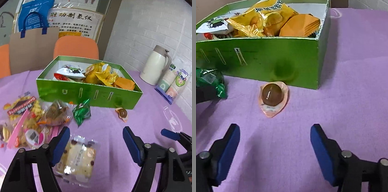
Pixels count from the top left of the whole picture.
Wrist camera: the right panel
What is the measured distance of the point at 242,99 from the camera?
0.172 m

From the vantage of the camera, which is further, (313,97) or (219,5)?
(219,5)

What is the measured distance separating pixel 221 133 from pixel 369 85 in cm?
18.9

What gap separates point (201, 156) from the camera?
0.216ft

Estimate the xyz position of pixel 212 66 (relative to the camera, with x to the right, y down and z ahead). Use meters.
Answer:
(-0.126, -0.046, 0.198)

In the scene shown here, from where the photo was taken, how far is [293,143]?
13.2 cm

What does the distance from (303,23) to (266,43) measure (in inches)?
2.07

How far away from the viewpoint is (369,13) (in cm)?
31.6

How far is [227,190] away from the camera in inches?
4.06

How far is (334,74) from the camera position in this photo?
7.17 inches

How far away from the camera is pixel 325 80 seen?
0.581 ft

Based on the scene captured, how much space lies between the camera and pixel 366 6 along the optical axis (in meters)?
0.598

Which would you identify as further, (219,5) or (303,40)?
(219,5)

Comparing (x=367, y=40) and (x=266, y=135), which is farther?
(x=367, y=40)

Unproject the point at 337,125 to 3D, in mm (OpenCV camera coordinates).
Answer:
(47, 30, 138)

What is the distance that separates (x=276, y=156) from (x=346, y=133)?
71mm

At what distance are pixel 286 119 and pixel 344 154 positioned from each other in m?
0.082
